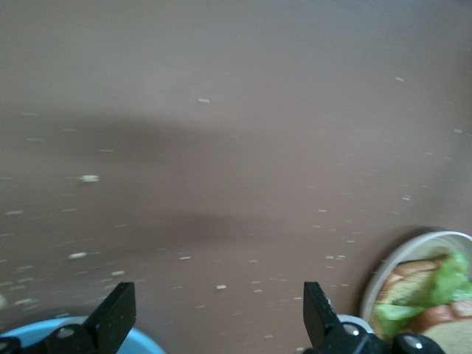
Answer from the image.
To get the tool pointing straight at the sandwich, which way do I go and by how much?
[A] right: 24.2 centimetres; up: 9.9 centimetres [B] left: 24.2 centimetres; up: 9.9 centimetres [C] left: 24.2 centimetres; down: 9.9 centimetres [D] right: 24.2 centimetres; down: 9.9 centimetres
[D] right: 24.2 centimetres; down: 9.9 centimetres
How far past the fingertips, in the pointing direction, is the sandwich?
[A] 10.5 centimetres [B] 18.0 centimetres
[B] 18.0 centimetres
